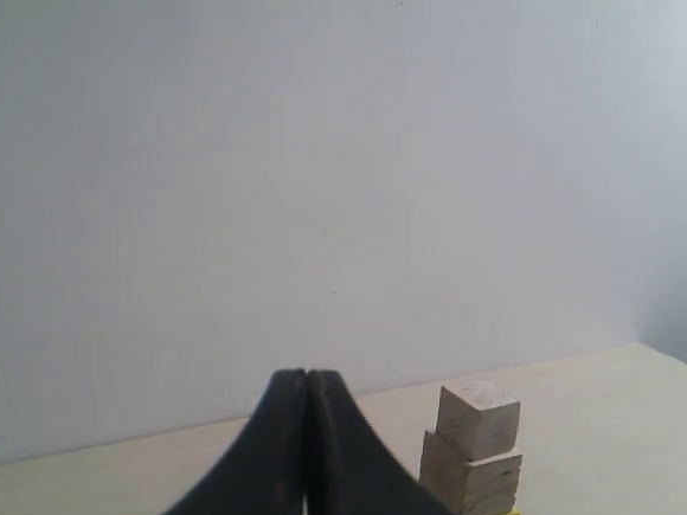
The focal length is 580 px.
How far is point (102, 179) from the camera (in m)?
0.603
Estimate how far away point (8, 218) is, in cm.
58.0
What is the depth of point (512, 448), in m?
0.421
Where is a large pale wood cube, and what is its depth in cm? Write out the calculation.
Location: (477, 419)
Opposite edges: (438, 415), (518, 426)
Size in pixels = √((518 − 438)² + (426 − 415)²) = 81 px
True size ≈ 5.6 cm
Distance from the camera = focal length × true size / size in pixels = 580 × 5.6 / 81 = 40.1 cm
